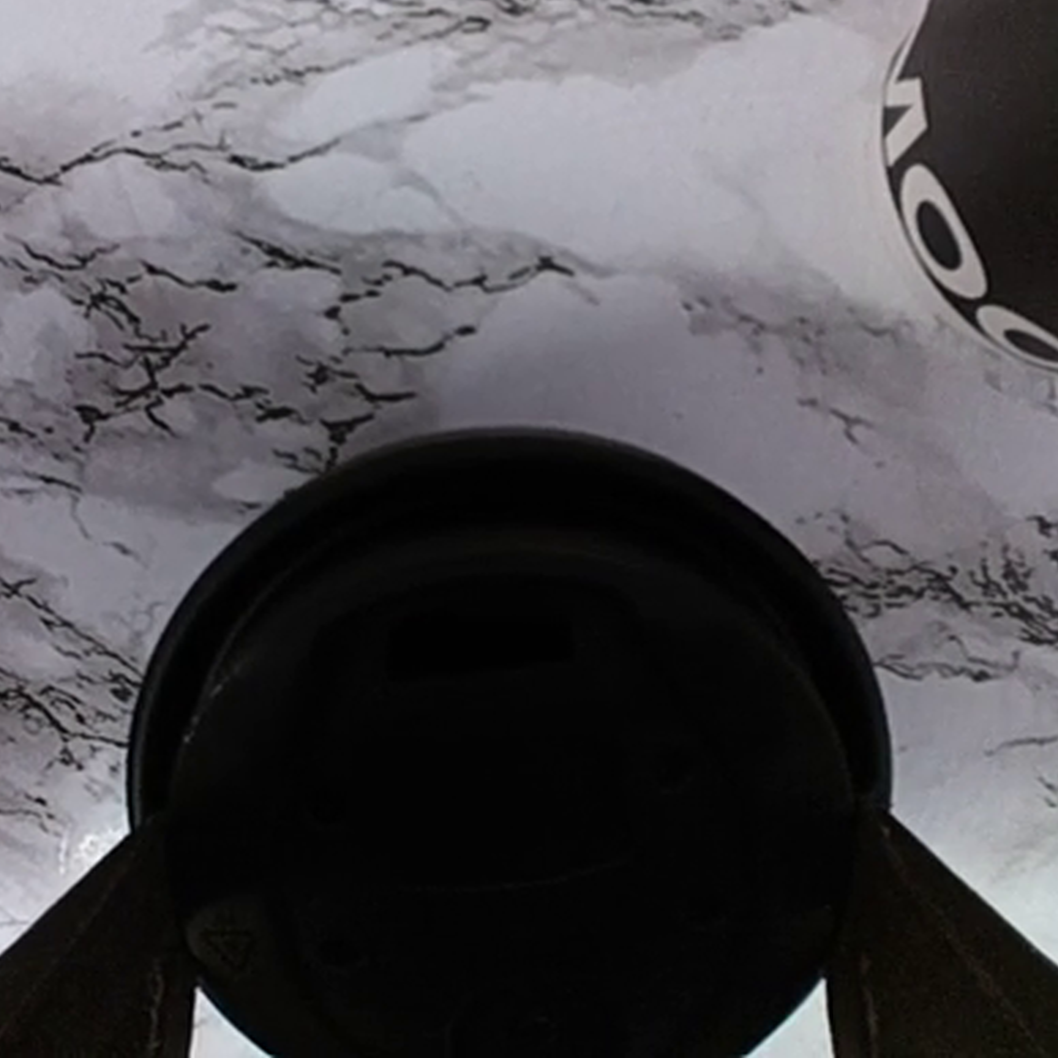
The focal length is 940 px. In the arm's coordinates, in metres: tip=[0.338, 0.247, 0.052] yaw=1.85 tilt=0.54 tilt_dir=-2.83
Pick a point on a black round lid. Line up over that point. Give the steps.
Black round lid: at (508, 751)
Going straight down, the gripper lands at: (511, 873)
Error right in the picture ≈ 0.001 m
Error up in the picture ≈ 0.016 m
Picture right, in the arm's axes = (cos(yaw), sin(yaw)) = (cos(1.85), sin(1.85)) = (-0.276, 0.961)
Picture up, in the arm's axes = (-sin(yaw), cos(yaw)) = (-0.961, -0.276)
Move = error right × picture right + error up × picture up = 0.001 × (-0.276, 0.961) + 0.016 × (-0.961, -0.276) = (-0.016, -0.003) m
New position = tip + move = (0.338, 0.247) + (-0.016, -0.003) = (0.322, 0.244) m
Distance to move = √((-0.016)² + (-0.003)²) = 0.016 m
Lined up before the move (within 0.02 m)? 0.016 < 0.02, so yes
